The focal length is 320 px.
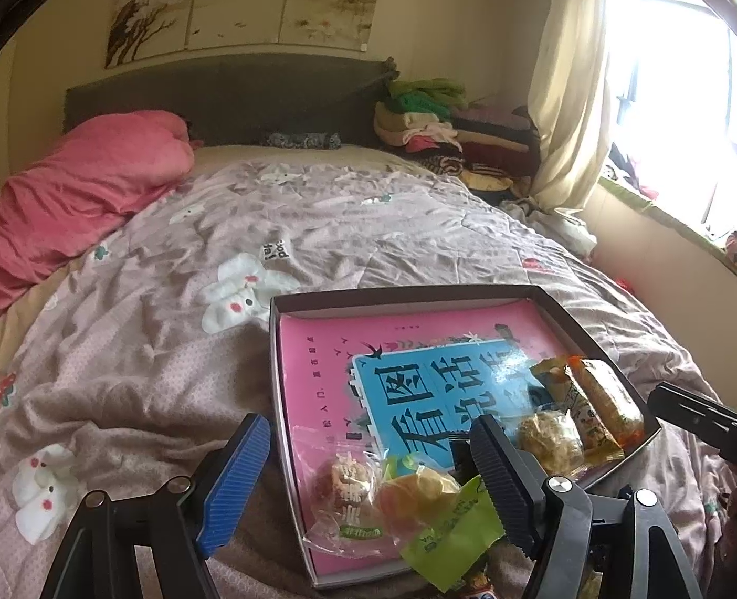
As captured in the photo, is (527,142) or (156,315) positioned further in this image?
(527,142)

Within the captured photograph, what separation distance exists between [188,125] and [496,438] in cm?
194.9

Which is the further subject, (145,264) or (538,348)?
(145,264)

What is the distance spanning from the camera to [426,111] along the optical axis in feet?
5.138

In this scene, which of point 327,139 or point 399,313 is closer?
point 399,313

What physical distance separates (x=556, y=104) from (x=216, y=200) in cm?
188.8

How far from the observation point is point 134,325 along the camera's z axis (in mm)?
253

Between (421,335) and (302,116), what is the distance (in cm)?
183.2

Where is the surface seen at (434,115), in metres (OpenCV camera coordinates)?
(0.356, -1.033, 1.571)

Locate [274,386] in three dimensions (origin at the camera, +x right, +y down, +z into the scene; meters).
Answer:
(-0.060, 0.054, 0.194)

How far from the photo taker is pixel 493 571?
122 mm

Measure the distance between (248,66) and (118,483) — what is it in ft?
6.953

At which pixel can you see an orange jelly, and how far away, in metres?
[417, 493], 0.142 metres

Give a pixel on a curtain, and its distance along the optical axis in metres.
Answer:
(569, 105), 1.297 metres

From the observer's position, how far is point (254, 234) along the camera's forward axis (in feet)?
1.447

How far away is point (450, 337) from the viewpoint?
29.8cm

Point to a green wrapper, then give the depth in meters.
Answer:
[453,540], 0.112 meters

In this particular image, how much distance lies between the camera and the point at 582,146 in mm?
1304

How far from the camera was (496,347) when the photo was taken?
0.962 feet

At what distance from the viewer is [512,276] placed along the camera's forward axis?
0.447 meters

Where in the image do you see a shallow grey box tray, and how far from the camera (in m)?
[406, 296], 0.315 m

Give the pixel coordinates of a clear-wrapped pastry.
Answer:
(348, 493)

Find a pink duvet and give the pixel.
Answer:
(65, 205)
